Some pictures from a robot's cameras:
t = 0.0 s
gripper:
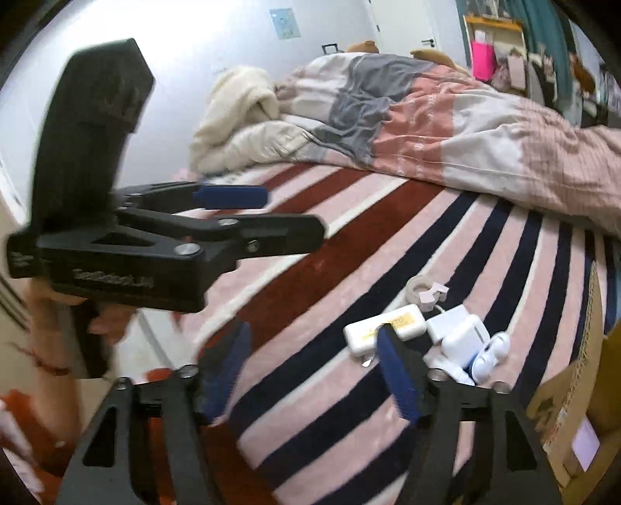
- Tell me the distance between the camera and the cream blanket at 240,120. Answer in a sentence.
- The camera is 57.7cm from the cream blanket at 240,120.
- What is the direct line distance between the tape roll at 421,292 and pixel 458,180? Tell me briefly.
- About 24.3cm, straight-line.
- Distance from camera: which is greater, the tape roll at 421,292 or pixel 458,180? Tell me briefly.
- Pixel 458,180, by depth.
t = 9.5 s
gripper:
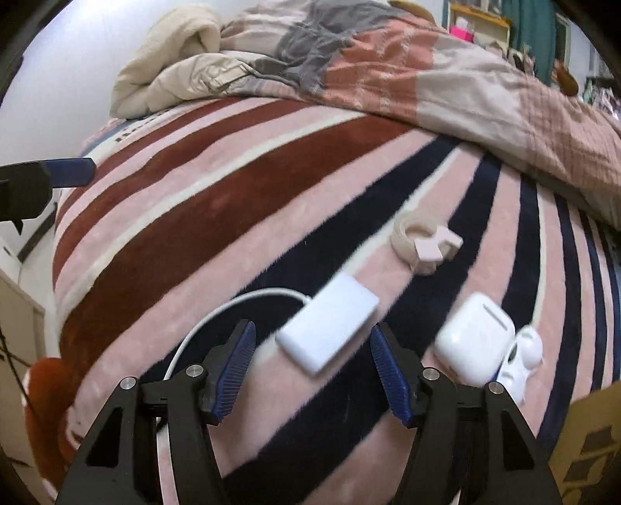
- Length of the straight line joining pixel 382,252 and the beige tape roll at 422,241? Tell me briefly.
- Around 2.7cm, point to point.
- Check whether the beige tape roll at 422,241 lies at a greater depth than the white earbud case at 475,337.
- Yes
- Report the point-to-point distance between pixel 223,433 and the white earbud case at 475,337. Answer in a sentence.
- I get 13.0cm.
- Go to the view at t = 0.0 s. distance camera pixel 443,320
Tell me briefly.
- Depth: 21.7cm.
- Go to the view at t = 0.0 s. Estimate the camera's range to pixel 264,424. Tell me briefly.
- Roughly 19.6cm.
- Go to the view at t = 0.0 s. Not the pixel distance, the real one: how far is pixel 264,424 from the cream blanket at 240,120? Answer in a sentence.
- They're about 70.0cm apart.
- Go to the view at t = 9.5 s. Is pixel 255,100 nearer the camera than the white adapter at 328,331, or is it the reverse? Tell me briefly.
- the white adapter at 328,331
